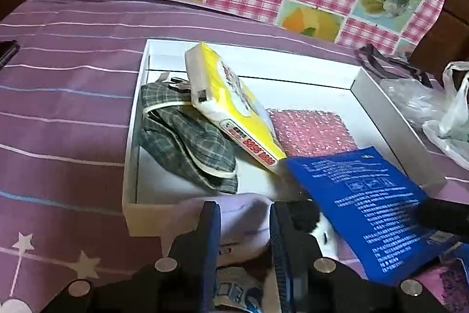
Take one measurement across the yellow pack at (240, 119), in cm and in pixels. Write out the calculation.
Physical span ~ 10.0 cm
Endpoints: (184, 55), (278, 162)
Apparent span = sqrt((278 - 184)**2 + (162 - 55)**2) = 142 px
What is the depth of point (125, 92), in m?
0.27
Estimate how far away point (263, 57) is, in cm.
31.5
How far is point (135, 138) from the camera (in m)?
0.19
